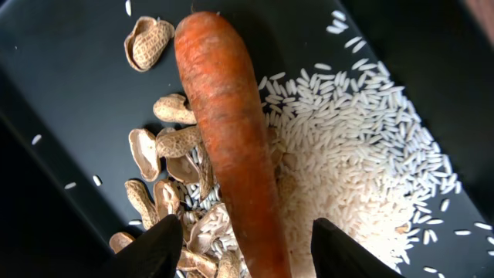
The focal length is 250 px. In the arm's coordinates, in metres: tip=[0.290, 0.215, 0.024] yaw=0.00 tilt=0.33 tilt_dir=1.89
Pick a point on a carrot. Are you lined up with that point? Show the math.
Carrot: at (213, 59)
Going straight down, the gripper lands at: (245, 228)
Offset right in the image ≈ -0.011 m
Offset up in the image ≈ 0.062 m
Image right, in the arm's axes = (cos(yaw), sin(yaw)) = (cos(0.00), sin(0.00)) = (1.000, 0.000)
Image up, in the arm's axes = (-sin(yaw), cos(yaw)) = (0.000, 1.000)
Move = offset right * image right + offset up * image up = -0.011 * (1.000, 0.000) + 0.062 * (0.000, 1.000) = (-0.011, 0.062) m
New position = tip + move = (0.290, 0.215) + (-0.011, 0.062) = (0.279, 0.277) m
Length of the move = sqrt((-0.011)^2 + 0.062^2) = 0.063 m
Lined up (within 0.02 m)? 0.063 >= 0.02, so no
